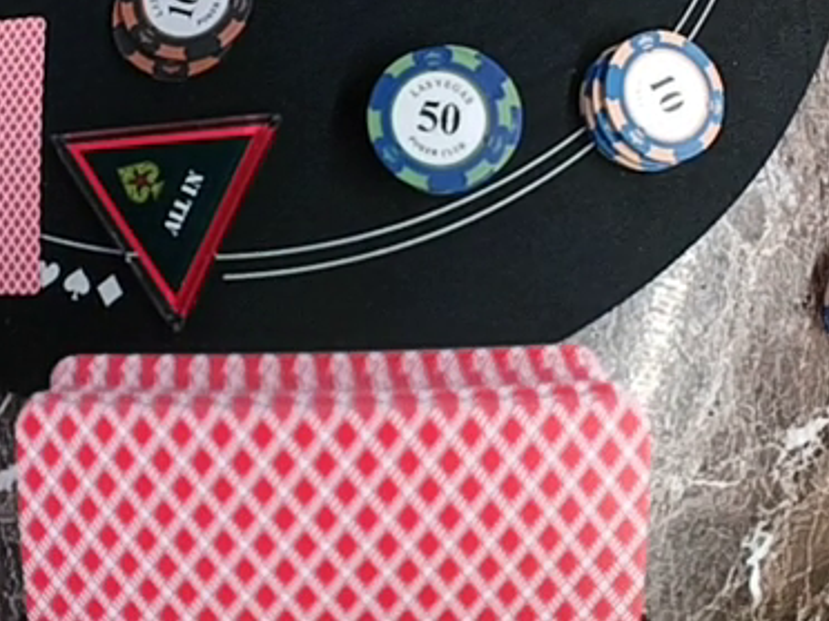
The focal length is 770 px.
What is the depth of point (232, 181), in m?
0.220
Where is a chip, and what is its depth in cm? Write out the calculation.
Location: (446, 110)
Edges: (391, 65), (498, 172)
Apparent size = √((498 − 391)² + (172 − 65)²) = 151 px
True size ≈ 4.1 cm
Distance from the camera = focal length × true size ÷ apparent size = 770 × 4.1 ÷ 151 = 20.9 cm
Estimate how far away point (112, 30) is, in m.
0.227
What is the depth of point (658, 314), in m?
0.220
